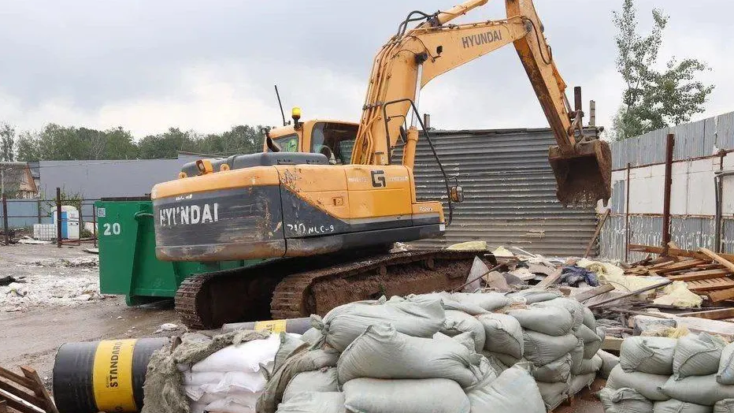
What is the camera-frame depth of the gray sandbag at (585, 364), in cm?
506.2
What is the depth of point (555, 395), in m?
4.449
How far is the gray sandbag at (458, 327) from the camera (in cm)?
356.2
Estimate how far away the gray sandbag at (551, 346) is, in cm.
429.7
